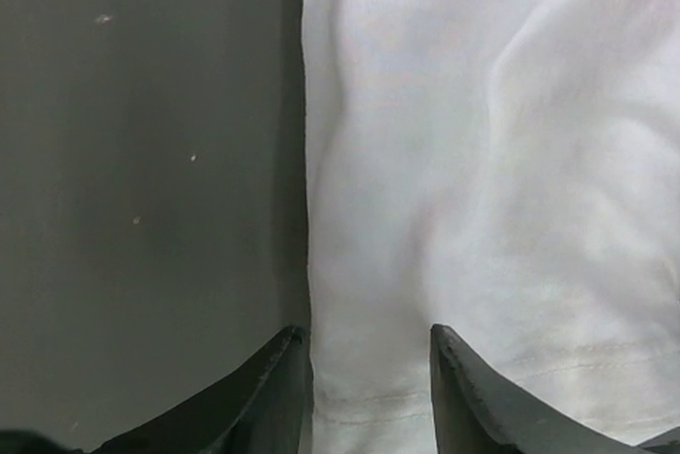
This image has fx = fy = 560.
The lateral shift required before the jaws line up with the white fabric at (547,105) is 2.1 in to the right.
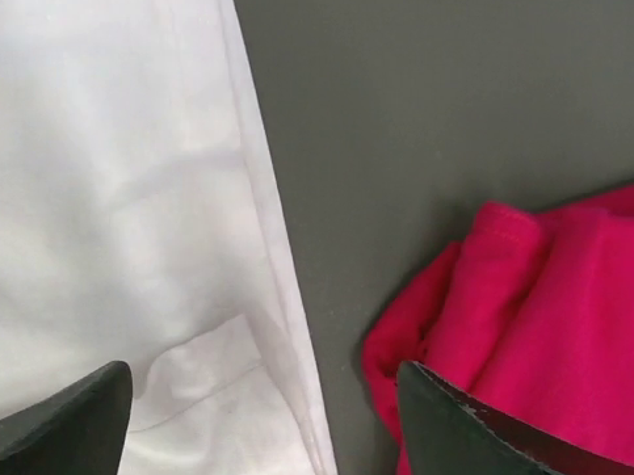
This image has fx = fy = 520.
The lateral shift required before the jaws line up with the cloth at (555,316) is 4.1 in to the right.
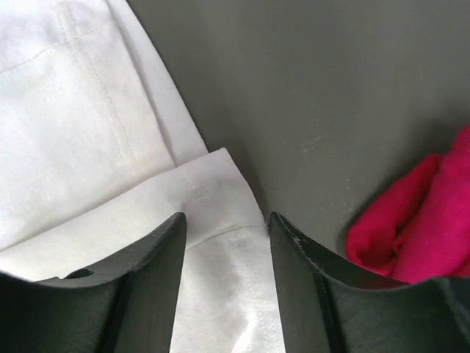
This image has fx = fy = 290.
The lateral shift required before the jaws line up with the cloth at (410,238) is 3.5 in to the right.
